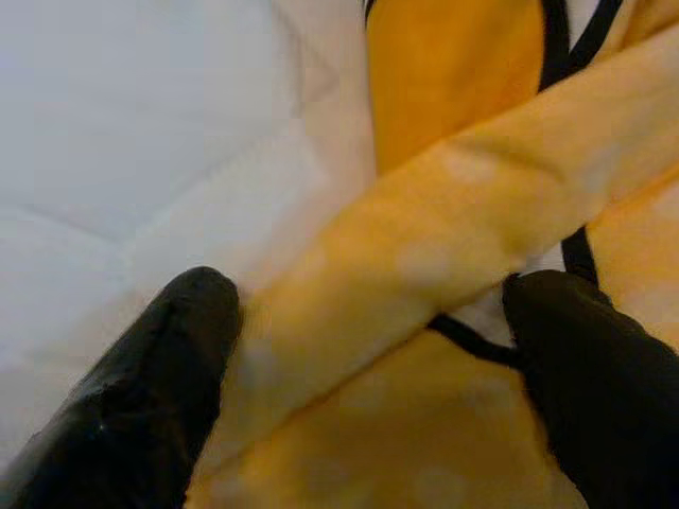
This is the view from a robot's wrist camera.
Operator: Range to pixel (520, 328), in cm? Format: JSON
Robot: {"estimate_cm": 9.2}
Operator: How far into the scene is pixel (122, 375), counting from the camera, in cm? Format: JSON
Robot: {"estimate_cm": 6.3}
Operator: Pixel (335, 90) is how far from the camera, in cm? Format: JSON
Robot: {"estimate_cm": 11.5}
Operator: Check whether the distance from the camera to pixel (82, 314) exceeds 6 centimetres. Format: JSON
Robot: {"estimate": true}
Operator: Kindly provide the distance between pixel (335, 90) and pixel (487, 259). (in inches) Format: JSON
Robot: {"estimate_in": 2.4}
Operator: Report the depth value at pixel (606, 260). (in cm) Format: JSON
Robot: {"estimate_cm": 9.6}
